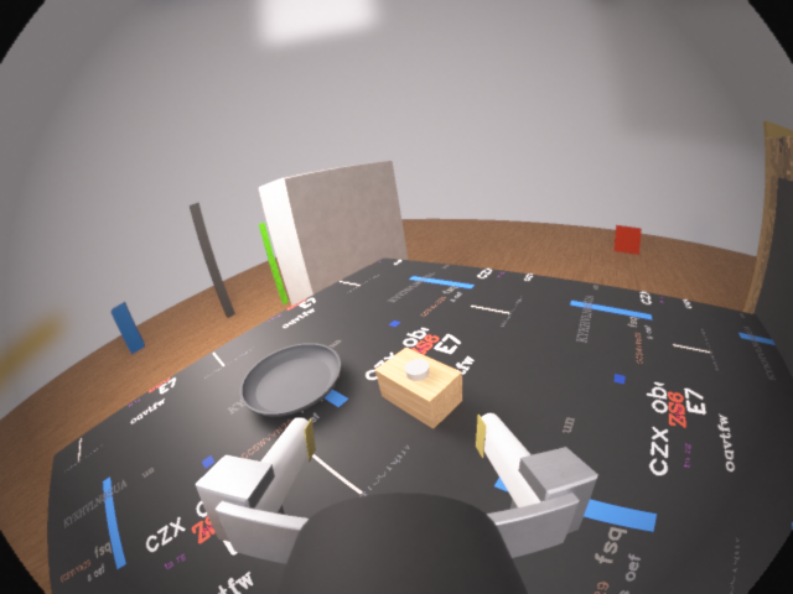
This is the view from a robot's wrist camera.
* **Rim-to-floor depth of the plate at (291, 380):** 1.4cm
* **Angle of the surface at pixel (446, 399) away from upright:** 0°
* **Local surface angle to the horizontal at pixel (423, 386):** 2°
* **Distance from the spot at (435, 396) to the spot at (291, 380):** 19.8cm
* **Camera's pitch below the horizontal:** 25°
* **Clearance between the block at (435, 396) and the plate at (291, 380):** 5.3cm
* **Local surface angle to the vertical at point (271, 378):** 89°
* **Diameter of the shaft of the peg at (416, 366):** 2.3cm
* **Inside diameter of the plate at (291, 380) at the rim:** 13.1cm
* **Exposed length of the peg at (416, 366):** 0.8cm
